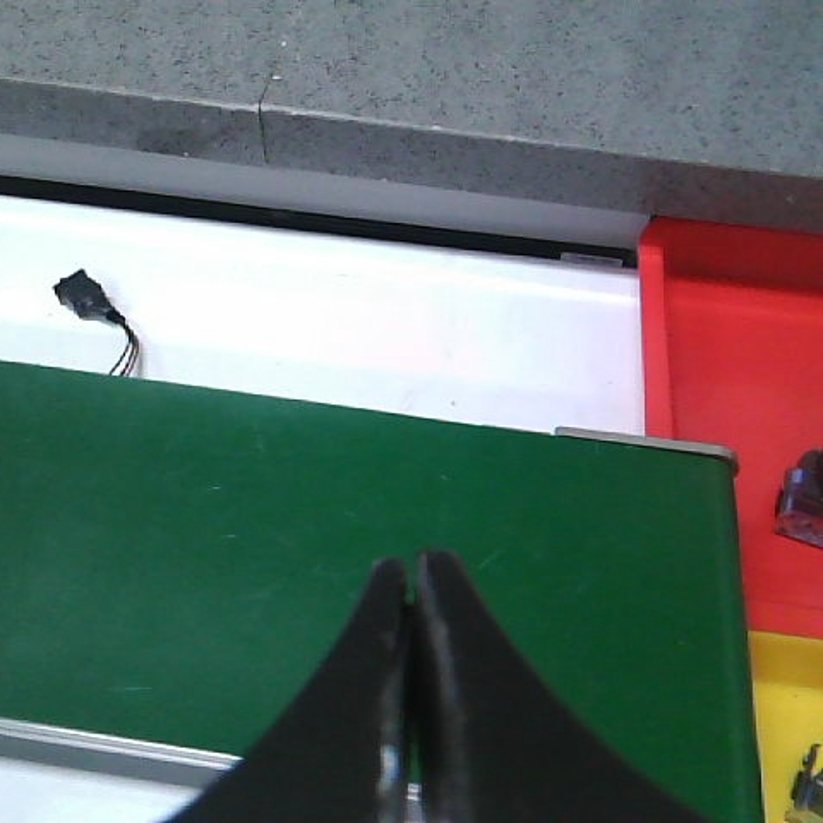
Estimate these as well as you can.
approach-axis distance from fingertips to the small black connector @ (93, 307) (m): 0.365
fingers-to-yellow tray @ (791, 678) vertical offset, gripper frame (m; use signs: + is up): -0.172
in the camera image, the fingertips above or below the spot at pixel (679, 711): above
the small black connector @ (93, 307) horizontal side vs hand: left
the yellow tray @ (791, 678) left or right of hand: right
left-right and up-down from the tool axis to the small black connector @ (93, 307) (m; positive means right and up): -0.178, -0.051
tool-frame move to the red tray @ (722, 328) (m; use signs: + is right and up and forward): 0.180, -0.065, 0.368
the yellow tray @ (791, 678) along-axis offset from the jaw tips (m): 0.198
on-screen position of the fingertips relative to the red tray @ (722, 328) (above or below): below
